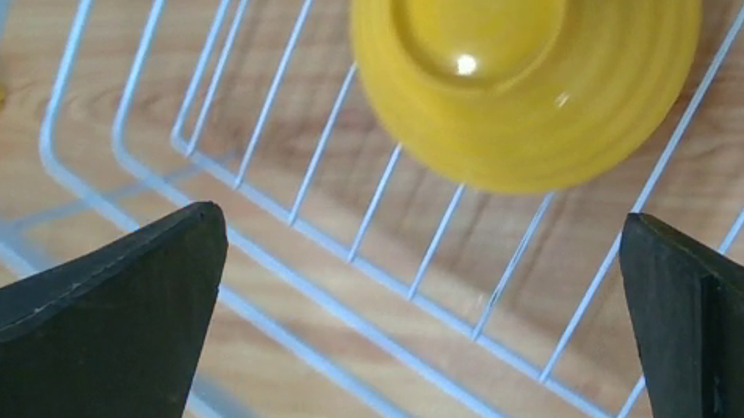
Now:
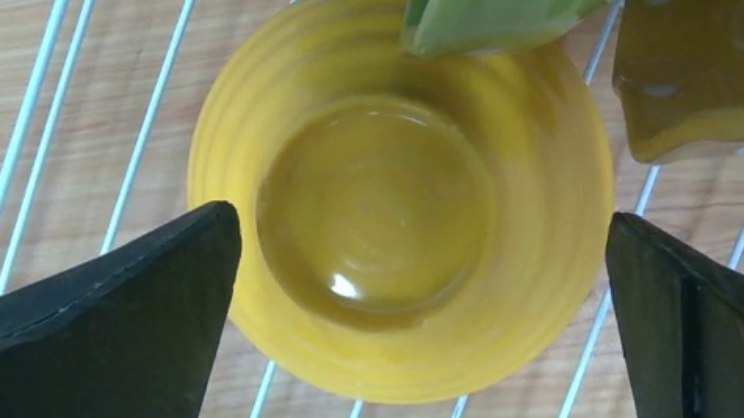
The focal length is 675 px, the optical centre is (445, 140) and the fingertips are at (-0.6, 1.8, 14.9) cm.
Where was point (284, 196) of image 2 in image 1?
out of view
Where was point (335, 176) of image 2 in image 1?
out of view
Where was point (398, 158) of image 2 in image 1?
out of view
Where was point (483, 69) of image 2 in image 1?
out of view
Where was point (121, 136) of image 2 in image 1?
out of view
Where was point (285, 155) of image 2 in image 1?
out of view
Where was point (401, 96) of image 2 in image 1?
out of view
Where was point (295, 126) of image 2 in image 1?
out of view
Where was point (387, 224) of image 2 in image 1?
[481, 8]
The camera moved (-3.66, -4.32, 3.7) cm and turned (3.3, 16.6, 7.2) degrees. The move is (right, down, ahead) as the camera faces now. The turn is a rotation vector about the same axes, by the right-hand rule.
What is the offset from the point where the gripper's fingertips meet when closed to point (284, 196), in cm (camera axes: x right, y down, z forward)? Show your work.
Match in image 1: out of view, so can't triangulate
Depth: about 15.4 cm
Right of the camera = (x - centre x) * depth / focal length = (284 - 445) * 15.4 / 675 = -3.7 cm
Down from the camera = (y - centre y) * depth / focal length = (196 - 140) * 15.4 / 675 = 1.3 cm
Offset = (right, down, depth) - fingertips = (-3.7, 1.3, 15.4) - (-0.6, 1.8, 14.9) = (-3.1, -0.5, 0.5) cm
Between the fingers? maybe
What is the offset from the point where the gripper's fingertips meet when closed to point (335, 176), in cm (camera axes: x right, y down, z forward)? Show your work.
Match in image 1: out of view, so can't triangulate
Depth: about 15.2 cm
Right of the camera = (x - centre x) * depth / focal length = (335 - 445) * 15.2 / 675 = -2.5 cm
Down from the camera = (y - centre y) * depth / focal length = (176 - 140) * 15.2 / 675 = 0.8 cm
Offset = (right, down, depth) - fingertips = (-2.5, 0.8, 15.2) - (-0.6, 1.8, 14.9) = (-1.9, -1.0, 0.3) cm
Between the fingers? maybe
